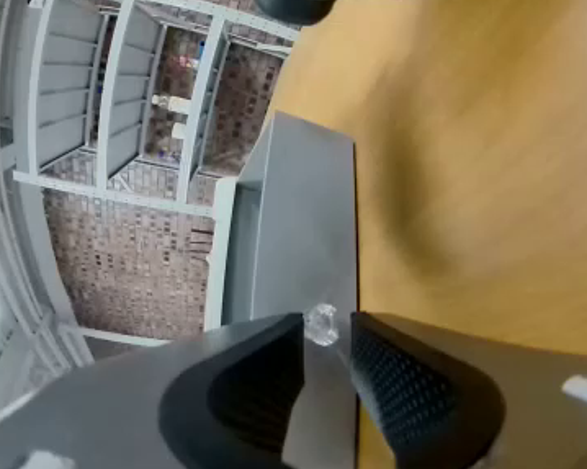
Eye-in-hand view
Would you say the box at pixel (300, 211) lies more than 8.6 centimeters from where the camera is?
Yes.
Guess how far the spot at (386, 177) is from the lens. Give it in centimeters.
14.3 centimeters.
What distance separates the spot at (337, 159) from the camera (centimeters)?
17.3 centimeters.
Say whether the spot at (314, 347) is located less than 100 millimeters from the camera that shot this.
No.
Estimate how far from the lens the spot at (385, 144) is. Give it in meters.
0.147 meters.
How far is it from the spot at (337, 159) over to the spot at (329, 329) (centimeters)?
11.6 centimeters.
